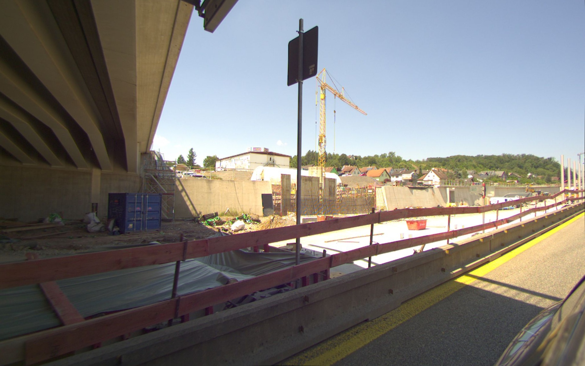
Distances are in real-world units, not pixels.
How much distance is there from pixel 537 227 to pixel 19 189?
99.2 ft

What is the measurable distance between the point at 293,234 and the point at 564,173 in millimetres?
33997

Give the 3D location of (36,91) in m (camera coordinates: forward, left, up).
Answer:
(12.85, 10.72, 3.62)

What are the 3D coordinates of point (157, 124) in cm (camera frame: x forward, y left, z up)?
(2132, 923, 372)

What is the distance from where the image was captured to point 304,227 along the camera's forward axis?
72.3 ft

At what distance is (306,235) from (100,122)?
15.5 metres

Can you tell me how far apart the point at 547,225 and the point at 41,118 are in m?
20.9

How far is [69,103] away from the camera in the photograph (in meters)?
11.5

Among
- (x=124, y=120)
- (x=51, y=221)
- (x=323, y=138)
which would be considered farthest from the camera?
(x=323, y=138)

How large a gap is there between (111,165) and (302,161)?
2707cm

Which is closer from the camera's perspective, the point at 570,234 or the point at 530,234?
the point at 530,234

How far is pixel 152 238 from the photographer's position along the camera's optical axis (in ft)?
58.8

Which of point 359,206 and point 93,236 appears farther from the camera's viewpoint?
point 359,206

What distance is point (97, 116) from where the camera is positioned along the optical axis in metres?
18.6

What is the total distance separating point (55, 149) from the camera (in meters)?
22.7

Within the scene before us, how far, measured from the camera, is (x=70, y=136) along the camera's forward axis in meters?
19.6

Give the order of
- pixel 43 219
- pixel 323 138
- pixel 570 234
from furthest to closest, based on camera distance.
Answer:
pixel 323 138
pixel 43 219
pixel 570 234

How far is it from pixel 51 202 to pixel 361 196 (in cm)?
4051

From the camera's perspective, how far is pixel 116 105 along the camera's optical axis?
11.4 metres

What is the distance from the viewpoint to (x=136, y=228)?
20.1m

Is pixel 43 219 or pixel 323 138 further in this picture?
pixel 323 138

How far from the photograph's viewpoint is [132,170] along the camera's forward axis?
87.8 ft

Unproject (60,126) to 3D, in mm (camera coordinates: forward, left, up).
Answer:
(15966, 12027, 2716)
